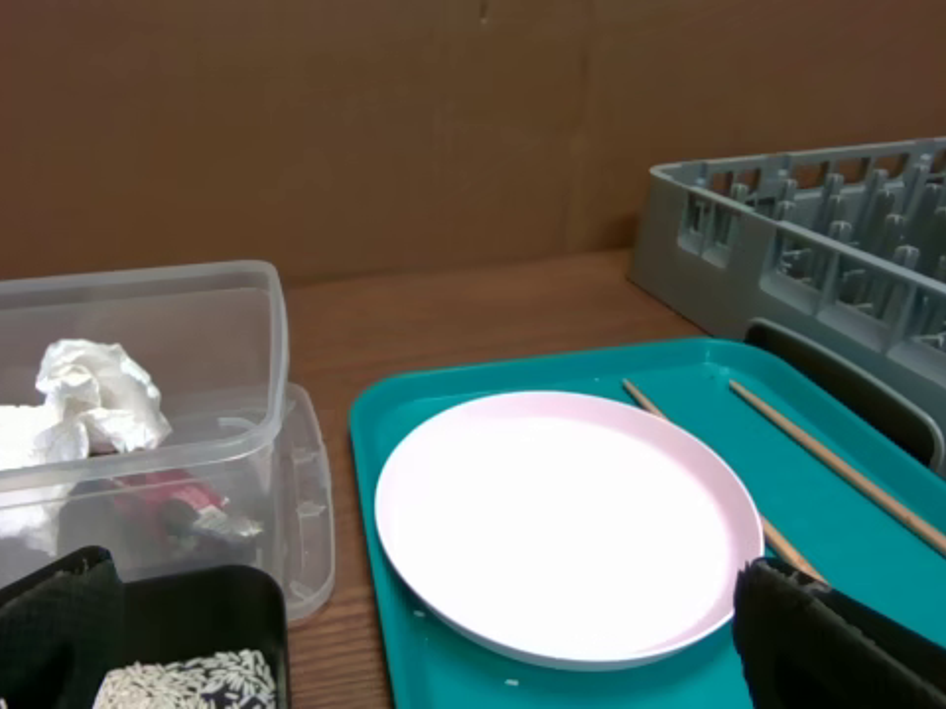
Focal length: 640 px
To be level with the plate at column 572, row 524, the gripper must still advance 18.6 centimeters.
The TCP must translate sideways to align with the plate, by 7.2 centimeters right.
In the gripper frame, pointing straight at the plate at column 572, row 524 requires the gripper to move down.
